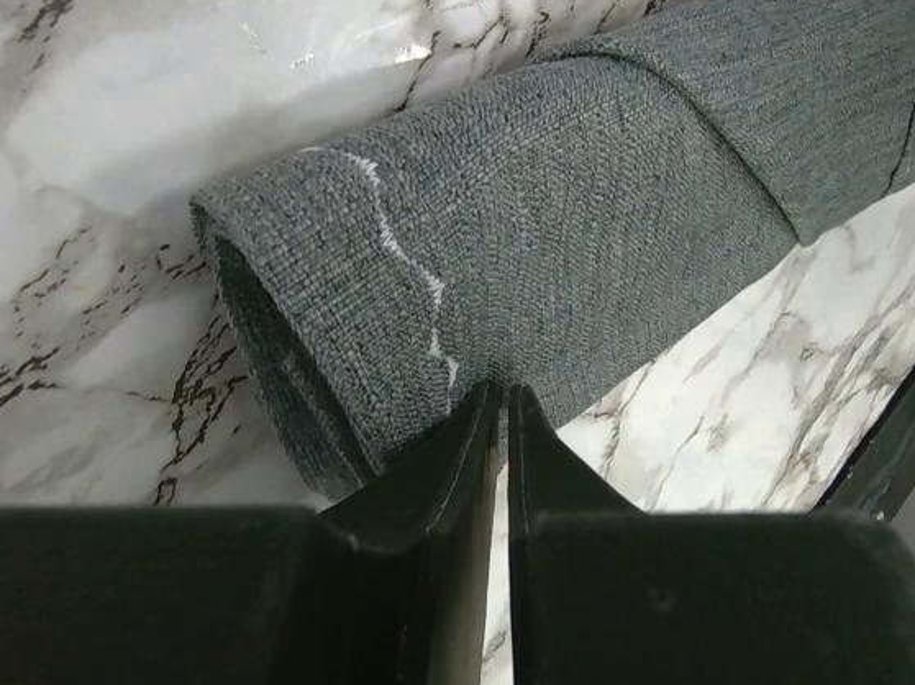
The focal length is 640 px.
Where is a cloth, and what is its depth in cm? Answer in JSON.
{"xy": [533, 228], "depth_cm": 12.5}
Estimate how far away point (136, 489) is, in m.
0.114
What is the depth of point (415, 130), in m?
0.112
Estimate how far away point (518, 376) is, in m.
0.136
